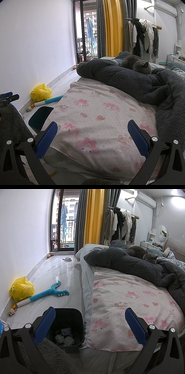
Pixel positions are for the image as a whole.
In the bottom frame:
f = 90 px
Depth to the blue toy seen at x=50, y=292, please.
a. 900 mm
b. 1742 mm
a.
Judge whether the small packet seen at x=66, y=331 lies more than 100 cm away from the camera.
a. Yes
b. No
b.
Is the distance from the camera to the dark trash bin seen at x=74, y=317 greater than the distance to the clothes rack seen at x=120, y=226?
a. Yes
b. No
b.
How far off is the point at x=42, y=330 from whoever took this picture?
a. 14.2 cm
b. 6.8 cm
b.
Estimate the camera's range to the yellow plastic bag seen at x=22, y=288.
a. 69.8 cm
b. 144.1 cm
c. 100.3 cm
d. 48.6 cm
a.
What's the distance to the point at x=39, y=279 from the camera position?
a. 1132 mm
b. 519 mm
a.
